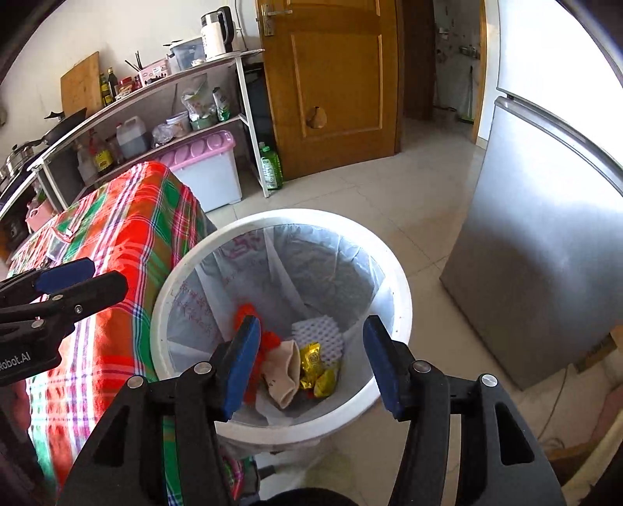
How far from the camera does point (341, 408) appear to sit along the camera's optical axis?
13.4 centimetres

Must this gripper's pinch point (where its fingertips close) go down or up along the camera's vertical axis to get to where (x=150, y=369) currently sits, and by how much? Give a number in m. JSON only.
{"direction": "down", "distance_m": 0.051}

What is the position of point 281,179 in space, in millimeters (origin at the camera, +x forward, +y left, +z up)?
(1192, 147, 430)

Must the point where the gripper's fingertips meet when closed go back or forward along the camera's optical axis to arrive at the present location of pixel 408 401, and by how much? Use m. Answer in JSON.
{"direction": "back", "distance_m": 0.067}

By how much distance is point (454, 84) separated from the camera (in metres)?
1.977

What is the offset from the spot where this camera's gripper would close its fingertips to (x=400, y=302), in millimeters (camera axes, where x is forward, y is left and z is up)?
(53, -72, 4)

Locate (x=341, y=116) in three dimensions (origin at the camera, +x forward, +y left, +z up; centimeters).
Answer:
(110.7, -17.1, 77.6)

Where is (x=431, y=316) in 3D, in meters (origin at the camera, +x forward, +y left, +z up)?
(0.651, -0.371, -0.165)

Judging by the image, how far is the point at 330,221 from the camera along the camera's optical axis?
266 millimetres

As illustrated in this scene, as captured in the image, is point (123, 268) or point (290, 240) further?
point (290, 240)

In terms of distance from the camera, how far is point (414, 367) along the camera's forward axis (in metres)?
0.073

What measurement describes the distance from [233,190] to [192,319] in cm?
97.6

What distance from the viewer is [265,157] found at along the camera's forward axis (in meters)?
1.064

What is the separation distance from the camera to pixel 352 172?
50.24 inches

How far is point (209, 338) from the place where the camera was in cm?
27.0

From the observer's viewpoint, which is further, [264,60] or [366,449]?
[264,60]

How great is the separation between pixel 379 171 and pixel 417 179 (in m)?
0.225

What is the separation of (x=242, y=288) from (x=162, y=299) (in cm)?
12.0

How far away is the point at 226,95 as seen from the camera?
1023 millimetres

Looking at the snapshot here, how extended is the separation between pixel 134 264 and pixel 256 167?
1.156 metres

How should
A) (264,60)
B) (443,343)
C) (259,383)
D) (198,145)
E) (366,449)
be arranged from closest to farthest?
(259,383), (366,449), (443,343), (264,60), (198,145)

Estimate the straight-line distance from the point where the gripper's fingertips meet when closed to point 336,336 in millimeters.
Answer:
195

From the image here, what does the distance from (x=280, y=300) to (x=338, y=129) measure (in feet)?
3.703

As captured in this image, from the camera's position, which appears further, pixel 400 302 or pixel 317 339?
pixel 317 339

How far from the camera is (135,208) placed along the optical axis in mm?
258

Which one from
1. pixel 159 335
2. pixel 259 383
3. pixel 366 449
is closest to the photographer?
pixel 159 335

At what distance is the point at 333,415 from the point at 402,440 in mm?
512
